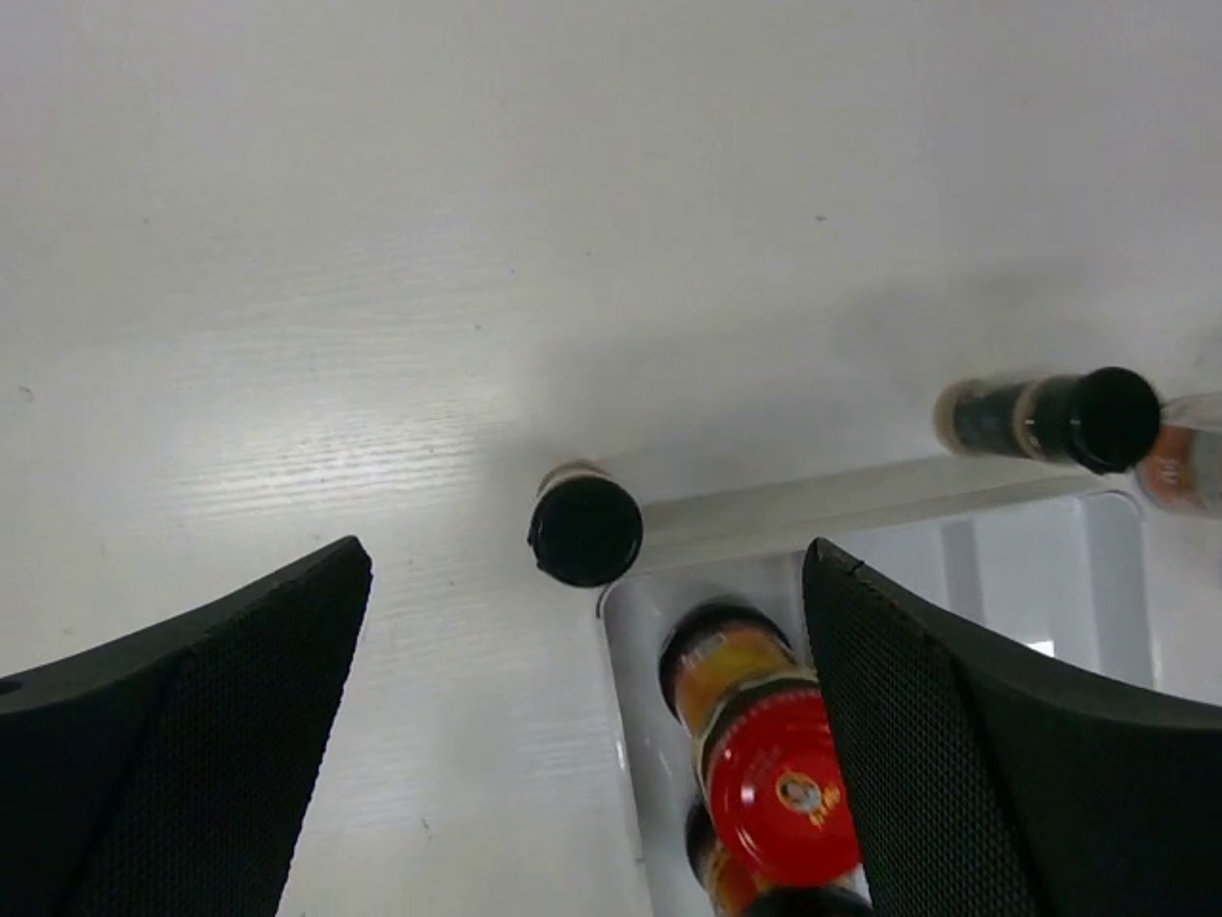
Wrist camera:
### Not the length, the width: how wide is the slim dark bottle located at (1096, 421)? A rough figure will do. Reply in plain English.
About 3 centimetres across.

